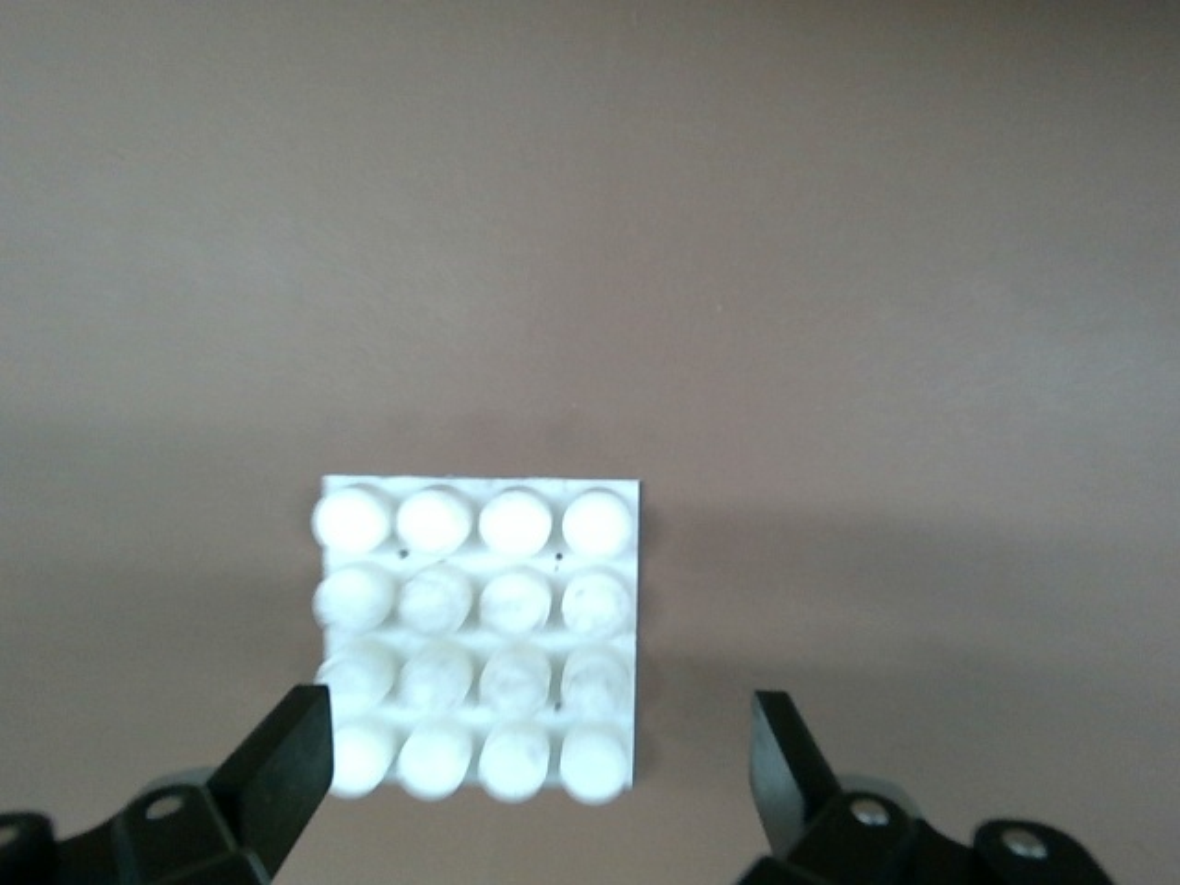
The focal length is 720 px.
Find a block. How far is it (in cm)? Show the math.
Location: (476, 603)
Edges: (325, 637), (634, 642)
Size in pixels = sqrt((634 - 325)^2 + (642 - 637)^2) = 309 px
Actual size: about 12.7 cm
Distance from the camera = focal length * actual size / size in pixels = 720 * 12.7 / 309 = 29.6 cm
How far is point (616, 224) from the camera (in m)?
0.284
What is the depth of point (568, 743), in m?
0.289
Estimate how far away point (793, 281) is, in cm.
28.5
